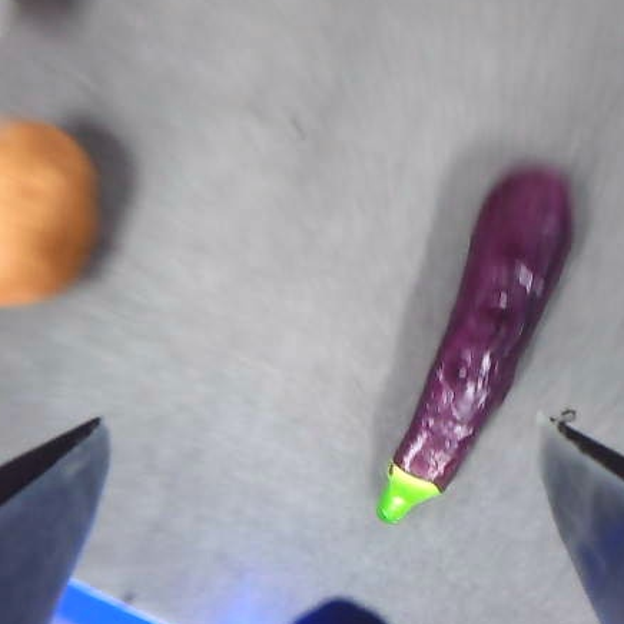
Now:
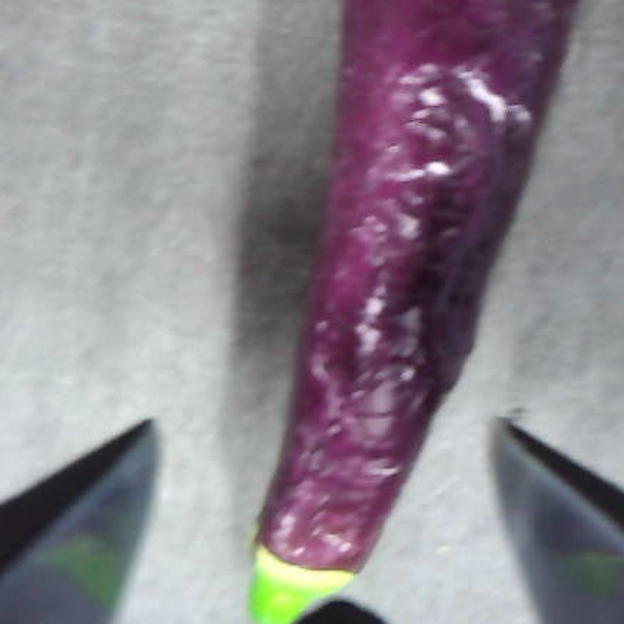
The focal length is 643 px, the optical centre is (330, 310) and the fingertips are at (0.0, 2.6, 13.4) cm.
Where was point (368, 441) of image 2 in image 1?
[458, 415]
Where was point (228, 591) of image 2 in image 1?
[362, 508]
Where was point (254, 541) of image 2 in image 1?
[390, 466]
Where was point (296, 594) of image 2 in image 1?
[407, 498]
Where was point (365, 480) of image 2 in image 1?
[454, 436]
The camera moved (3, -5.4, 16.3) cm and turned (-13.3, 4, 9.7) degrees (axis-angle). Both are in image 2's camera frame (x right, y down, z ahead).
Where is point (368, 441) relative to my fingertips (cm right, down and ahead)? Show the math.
Match in image 1: (458, 415)
Lens distortion: small
Without the rotation = (458, 415) rotated by (13.3, -4, -9.7) degrees = (414, 246)
Shift in y = 246 - 441 = -195 px
Pixels from centre = 246 - 310 = -64 px
Depth = (focal length * move down - pixels from centre * move ahead) / shift = (643 * (-5.4) - (-64) * 16.3) / (-195) = (-3472.2 - (-1043.2)) / (-195) = -2429 / (-195) = 12.5 cm
Right of the camera = (x - centre x) * depth / focal length = (368 - 330) * 12.5 / 643 = 0.7 cm
Down from the camera = (y - centre y) * depth / focal length = (441 - 310) * 12.5 / 643 = 2.5 cm
From the fingertips = (right, down, depth) - fingertips = (0.7, 2.5, 12.5) - (0.0, 2.6, 13.4) = (0.7, -0.1, -0.9) cm
Between the fingers? yes
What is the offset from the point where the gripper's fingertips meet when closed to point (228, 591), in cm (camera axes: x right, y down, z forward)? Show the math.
Match in image 1: (362, 508)
Lens distortion: small
Without the rotation = (362, 508) rotated by (13.3, -4, -9.7) degrees = (336, 349)
Shift in y = 349 - 591 = -242 px
Pixels from centre = 349 - 310 = 39 px
Depth = (focal length * move down - pixels from centre * move ahead) / shift = (643 * (-5.4) - 39 * 16.3) / (-242) = (-3472.2 - 635.7) / (-242) = -4107.9 / (-242) = 17.0 cm
Right of the camera = (x - centre x) * depth / focal length = (228 - 330) * 17.0 / 643 = -2.7 cm
Down from the camera = (y - centre y) * depth / focal length = (591 - 310) * 17.0 / 643 = 7.4 cm
From the fingertips = (right, down, depth) - fingertips = (-2.7, 7.4, 17.0) - (0.0, 2.6, 13.4) = (-2.7, 4.8, 3.6) cm
Between the fingers? no
